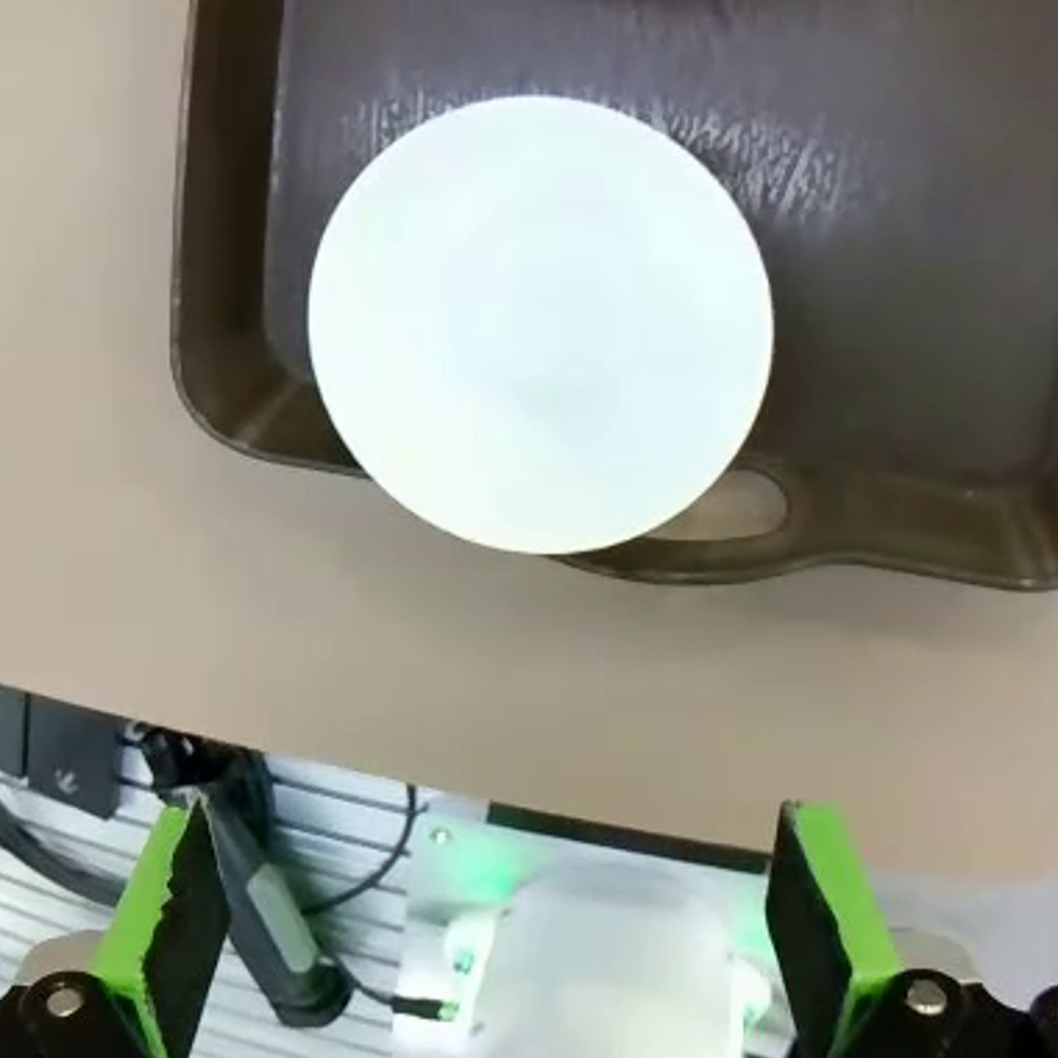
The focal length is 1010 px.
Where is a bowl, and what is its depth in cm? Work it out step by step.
Location: (541, 324)
Edges: (375, 159), (705, 490)
Span in pixels = sqrt((705 - 375)**2 + (490 - 159)**2) = 467 px
Actual span ~ 11.3 cm
Distance from the camera = focal length * actual span / span in pixels = 1010 * 11.3 / 467 = 24.4 cm
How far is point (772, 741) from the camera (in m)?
0.33
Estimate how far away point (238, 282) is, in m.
0.30
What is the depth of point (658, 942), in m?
0.49
